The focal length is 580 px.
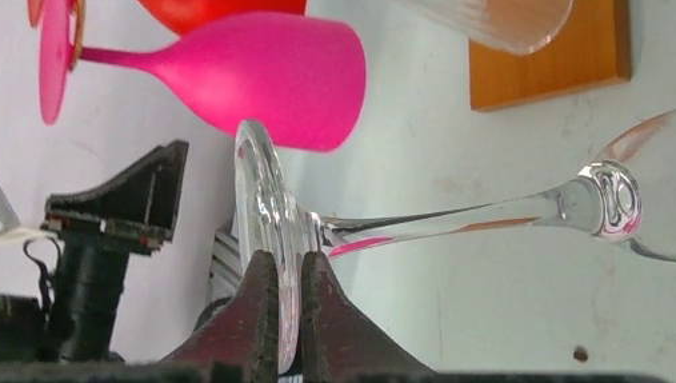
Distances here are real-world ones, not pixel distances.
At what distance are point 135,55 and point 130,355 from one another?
2.284 ft

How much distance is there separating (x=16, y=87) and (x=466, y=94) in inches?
21.34

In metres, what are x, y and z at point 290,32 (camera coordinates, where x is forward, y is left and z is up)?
(0.318, 0.027, 0.088)

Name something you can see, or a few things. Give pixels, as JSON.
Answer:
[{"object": "pink glass", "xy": [258, 72]}, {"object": "clear wine glass", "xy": [471, 220]}]

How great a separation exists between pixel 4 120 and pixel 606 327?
2.247 ft

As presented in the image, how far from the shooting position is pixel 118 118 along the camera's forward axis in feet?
2.506

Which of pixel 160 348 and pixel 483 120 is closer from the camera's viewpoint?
pixel 483 120

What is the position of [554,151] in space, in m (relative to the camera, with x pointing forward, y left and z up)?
(0.437, -0.158, 0.030)

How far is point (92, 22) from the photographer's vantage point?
2.352ft

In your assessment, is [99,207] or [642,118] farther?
[99,207]

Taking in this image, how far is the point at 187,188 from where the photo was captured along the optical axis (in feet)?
2.790

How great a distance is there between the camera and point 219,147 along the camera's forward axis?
855 millimetres

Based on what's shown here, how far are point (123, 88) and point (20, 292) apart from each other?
31.0 centimetres

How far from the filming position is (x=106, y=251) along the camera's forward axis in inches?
18.03

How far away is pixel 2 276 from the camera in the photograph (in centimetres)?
72.7

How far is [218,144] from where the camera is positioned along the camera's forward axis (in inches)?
33.59

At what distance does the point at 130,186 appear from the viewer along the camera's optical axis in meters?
0.449

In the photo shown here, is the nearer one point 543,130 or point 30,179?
point 543,130
